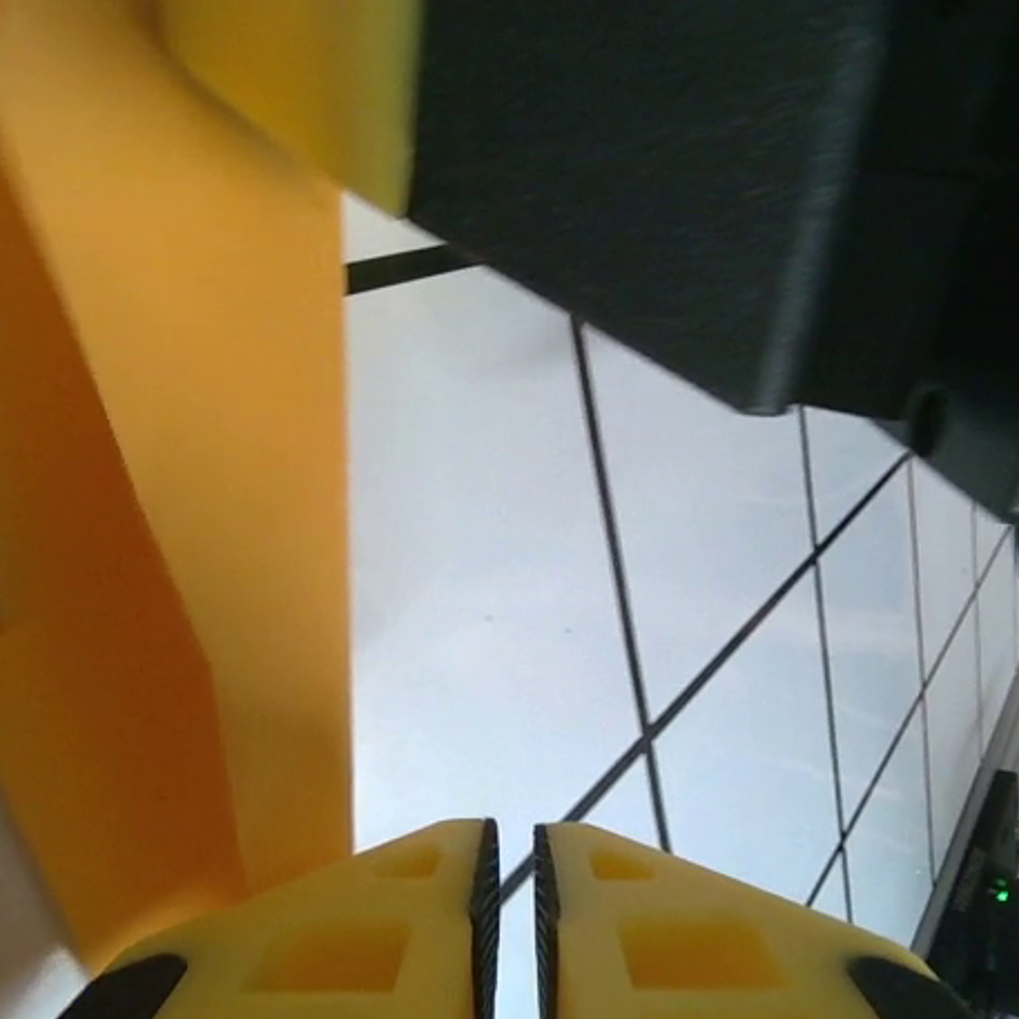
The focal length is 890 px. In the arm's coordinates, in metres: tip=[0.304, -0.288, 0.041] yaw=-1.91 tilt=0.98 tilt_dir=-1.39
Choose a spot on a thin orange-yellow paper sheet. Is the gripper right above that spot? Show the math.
Thin orange-yellow paper sheet: pixel (123, 313)
Going straight down, the gripper lands at: (327, 803)
Error right in the image ~ -0.029 m
Error up in the image ~ 0.057 m
Image right, in the arm's axes = (cos(yaw), sin(yaw)) = (cos(-1.91), sin(-1.91)) = (-0.333, -0.943)
Image up, in the arm's axes = (-sin(yaw), cos(yaw)) = (0.943, -0.333)
Move = error right * image right + error up * image up = -0.029 * (-0.333, -0.943) + 0.057 * (0.943, -0.333) = (0.063, 0.008) m
Goal = tip + move = (0.304, -0.288) + (0.063, 0.008) = (0.367, -0.280) m
Length of the move = sqrt(0.063**2 + 0.008**2) = 0.064 m
Lined up (within 0.02 m)? 0.064 >= 0.02, so no
